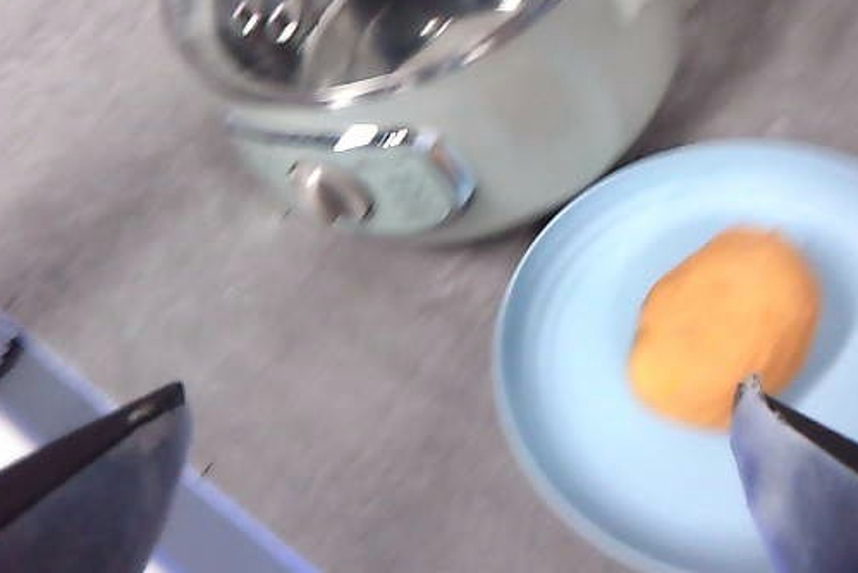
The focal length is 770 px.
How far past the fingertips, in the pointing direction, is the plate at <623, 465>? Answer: 16.1 cm.
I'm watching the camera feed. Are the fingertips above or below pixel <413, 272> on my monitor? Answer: Below.
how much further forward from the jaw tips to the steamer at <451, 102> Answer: 20.1 cm.
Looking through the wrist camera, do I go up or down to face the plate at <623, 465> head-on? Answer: Down.
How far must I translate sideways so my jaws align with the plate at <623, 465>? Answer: Right 6.9 cm.
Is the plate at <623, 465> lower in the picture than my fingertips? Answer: Yes.
